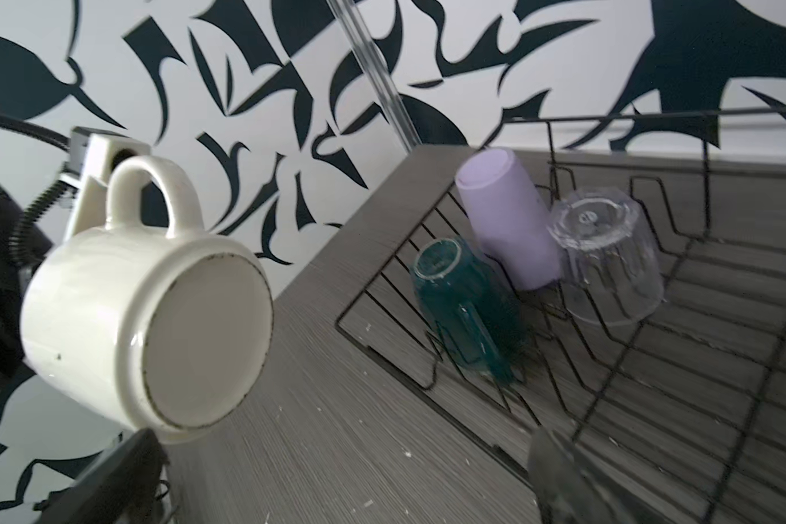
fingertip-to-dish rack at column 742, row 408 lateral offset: right by 0.290 m
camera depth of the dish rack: 0.276 m
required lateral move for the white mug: left
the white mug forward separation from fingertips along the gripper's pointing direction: 0.054 m
